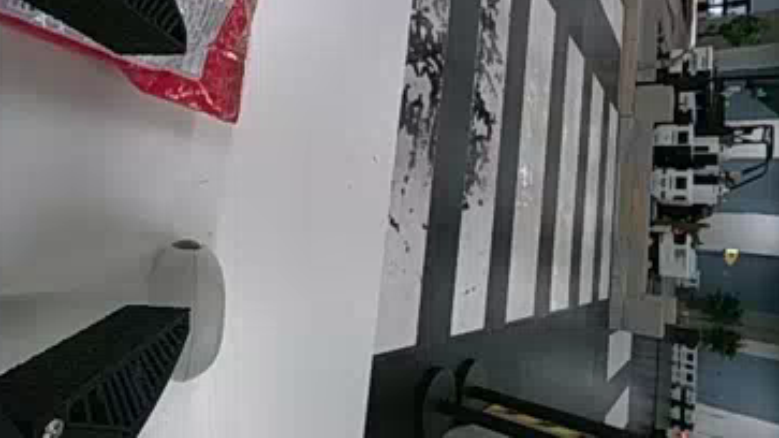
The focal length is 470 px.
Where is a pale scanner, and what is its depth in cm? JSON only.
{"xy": [189, 288], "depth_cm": 24.3}
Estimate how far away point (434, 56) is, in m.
2.059
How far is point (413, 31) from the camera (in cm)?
191.6
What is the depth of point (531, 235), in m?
3.152
